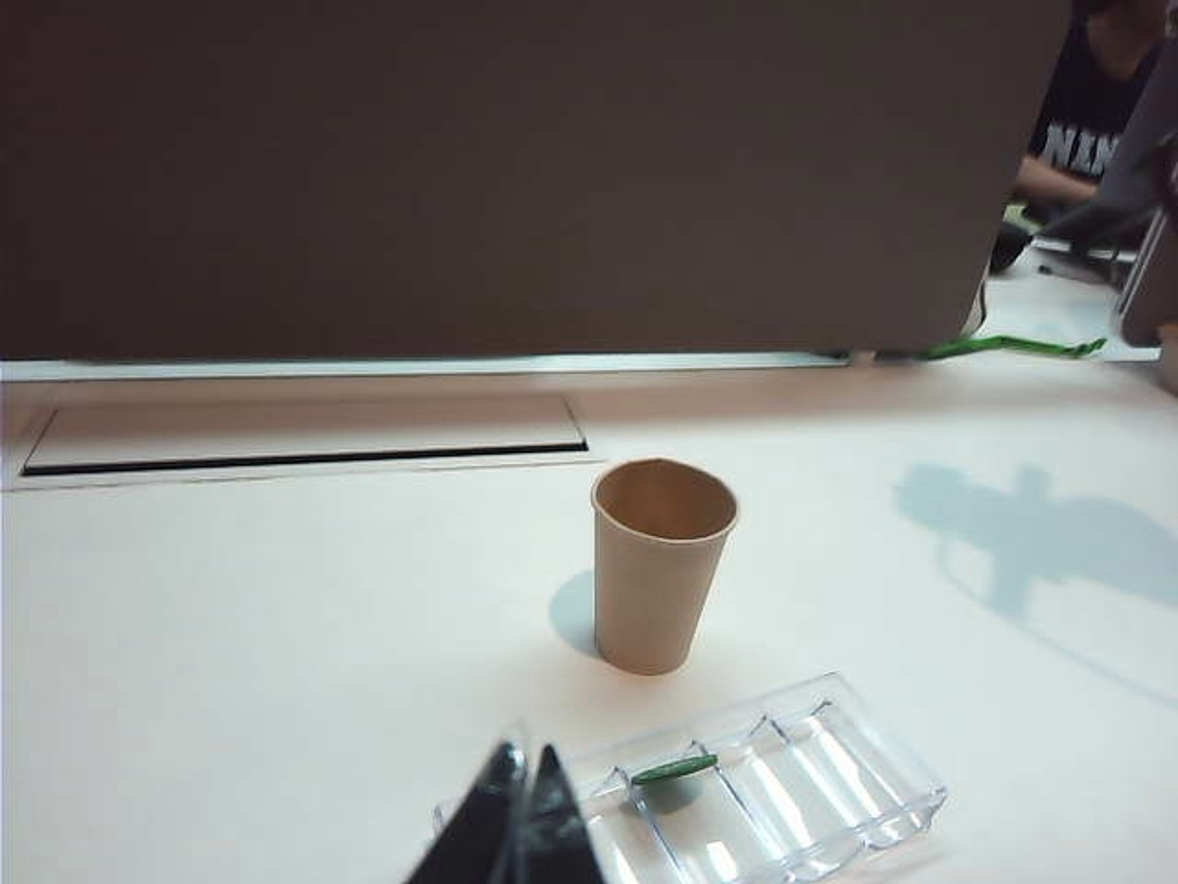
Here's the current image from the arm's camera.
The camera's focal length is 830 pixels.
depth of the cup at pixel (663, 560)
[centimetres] 38.1
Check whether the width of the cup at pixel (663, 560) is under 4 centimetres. No
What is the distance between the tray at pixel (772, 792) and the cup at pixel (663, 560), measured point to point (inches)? 4.4
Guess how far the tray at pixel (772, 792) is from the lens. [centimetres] 37.1
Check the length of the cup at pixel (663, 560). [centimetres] 11.0
